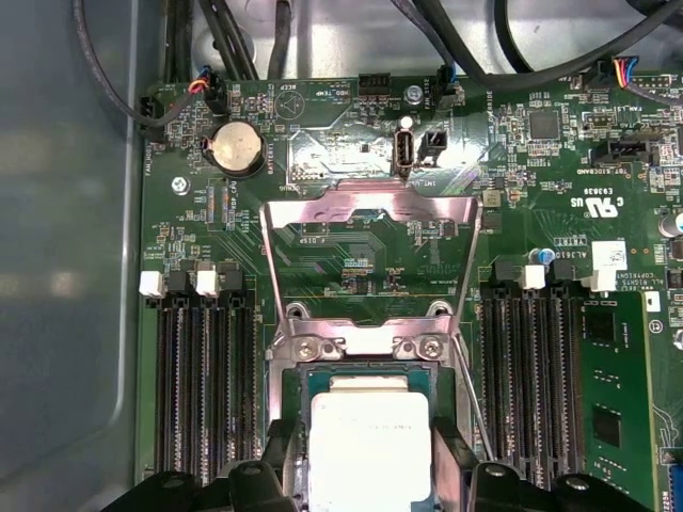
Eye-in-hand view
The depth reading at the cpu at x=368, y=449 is 0.150 meters.
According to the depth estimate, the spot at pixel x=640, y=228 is 0.164 meters from the camera.
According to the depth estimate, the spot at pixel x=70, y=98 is 0.133 meters from the camera.
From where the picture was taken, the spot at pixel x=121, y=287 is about 0.160 meters away.
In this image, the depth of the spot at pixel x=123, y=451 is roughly 0.157 meters.
